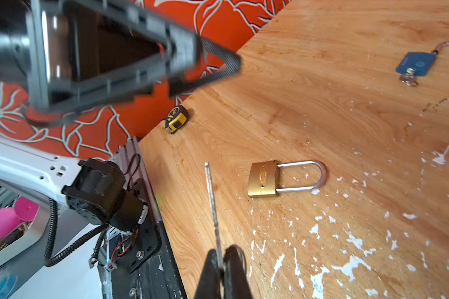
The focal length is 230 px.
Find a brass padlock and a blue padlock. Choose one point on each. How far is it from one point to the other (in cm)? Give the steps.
Brass padlock: pixel (265, 171), depth ≈ 36.1 cm
Blue padlock: pixel (415, 64), depth ≈ 34.2 cm
Difference across the image ≈ 27.3 cm
Depth difference = 36.1 - 34.2 = 1.9 cm
Distance = √(difference across the image² + depth difference²) = √(27.3² + 1.9²) = 27.4 cm
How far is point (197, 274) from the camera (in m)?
0.33
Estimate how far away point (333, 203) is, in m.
0.29
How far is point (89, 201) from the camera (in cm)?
35.3
